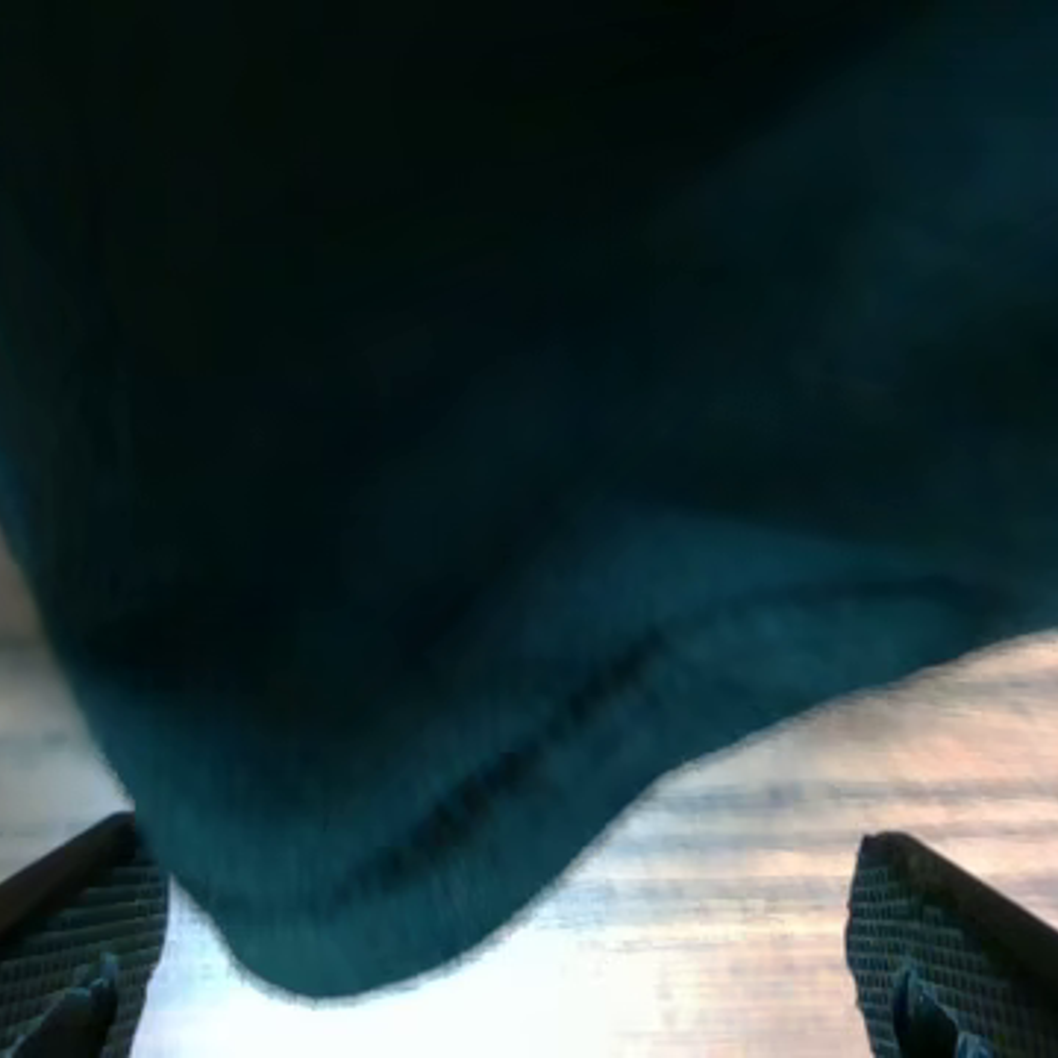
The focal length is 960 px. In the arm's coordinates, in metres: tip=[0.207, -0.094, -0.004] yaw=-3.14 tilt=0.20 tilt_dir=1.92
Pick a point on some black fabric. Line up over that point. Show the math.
Black fabric: pixel (586, 368)
Spot straight below the gripper: (499, 780)
Gap right in the picture ≈ 0.007 m
Gap up in the picture ≈ 0.046 m
Picture right, in the arm's axes = (cos(yaw), sin(yaw)) = (cos(-3.14), sin(-3.14)) = (-1.000, -0.002)
Picture up, in the arm's axes = (-sin(yaw), cos(yaw)) = (0.002, -1.000)
Move = gap right * picture right + gap up * picture up = 0.007 * (-1.000, -0.002) + 0.046 * (0.002, -1.000) = (-0.007, -0.046) m
Goal = tip + move = (0.207, -0.094) + (-0.007, -0.046) = (0.200, -0.140) m
Distance to move = sqrt((-0.007)^2 + (-0.046)^2) = 0.047 m
Lined up before moving (within 0.02 m)? 0.047 >= 0.02, so no
